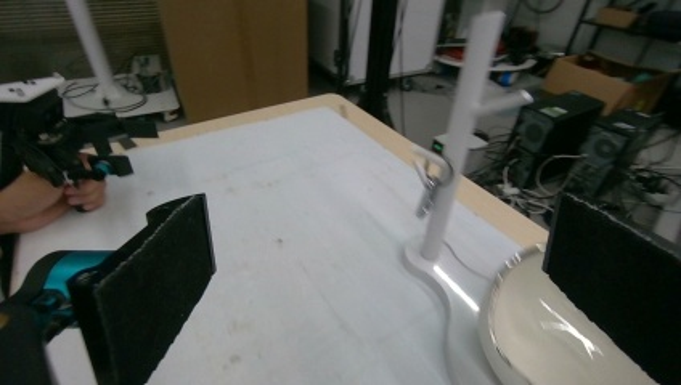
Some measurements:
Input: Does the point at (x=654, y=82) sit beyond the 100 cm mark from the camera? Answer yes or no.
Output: yes
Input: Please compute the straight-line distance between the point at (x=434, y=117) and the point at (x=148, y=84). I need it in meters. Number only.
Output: 1.740
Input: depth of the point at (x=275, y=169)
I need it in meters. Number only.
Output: 0.534
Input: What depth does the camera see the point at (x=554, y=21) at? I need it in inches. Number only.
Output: 103.8
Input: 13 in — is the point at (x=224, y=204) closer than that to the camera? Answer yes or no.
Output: no
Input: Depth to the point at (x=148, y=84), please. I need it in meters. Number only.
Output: 2.010
